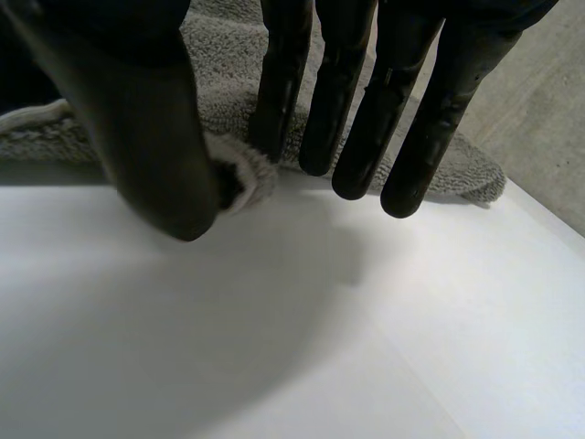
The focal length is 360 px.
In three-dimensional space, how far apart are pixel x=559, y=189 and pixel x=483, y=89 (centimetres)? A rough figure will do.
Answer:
19 centimetres
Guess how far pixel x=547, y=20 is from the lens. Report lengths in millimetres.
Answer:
520 millimetres
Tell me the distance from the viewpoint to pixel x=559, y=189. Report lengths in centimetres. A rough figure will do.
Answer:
53 centimetres
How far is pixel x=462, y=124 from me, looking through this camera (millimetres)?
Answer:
609 millimetres
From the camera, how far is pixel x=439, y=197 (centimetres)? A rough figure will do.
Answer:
27 centimetres
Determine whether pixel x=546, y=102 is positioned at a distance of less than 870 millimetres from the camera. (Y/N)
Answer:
Y
